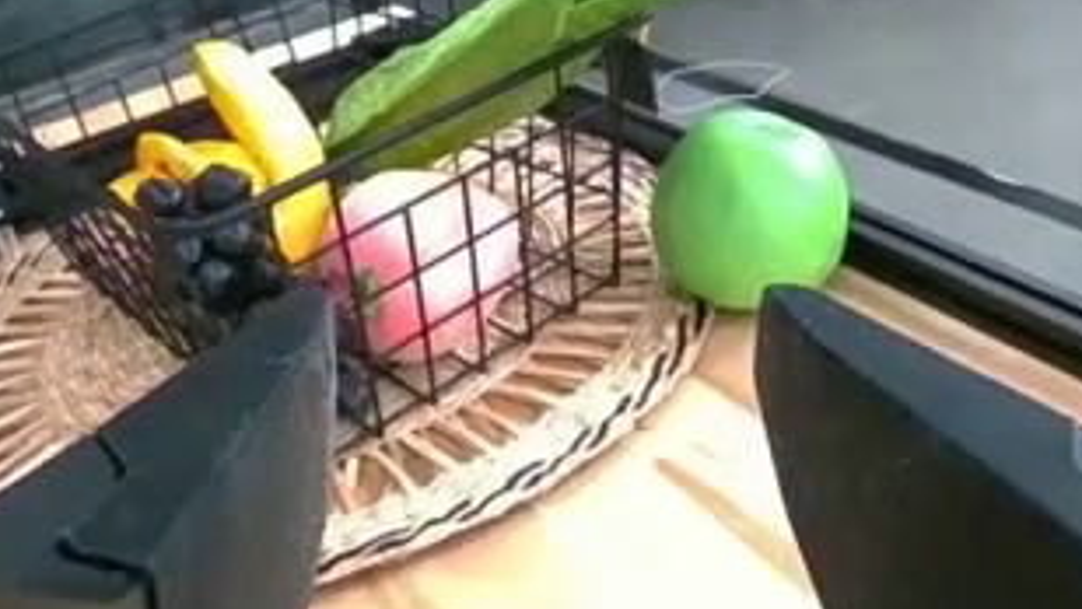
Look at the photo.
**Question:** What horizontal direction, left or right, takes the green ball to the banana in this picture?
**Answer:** left

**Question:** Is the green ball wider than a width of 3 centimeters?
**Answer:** yes

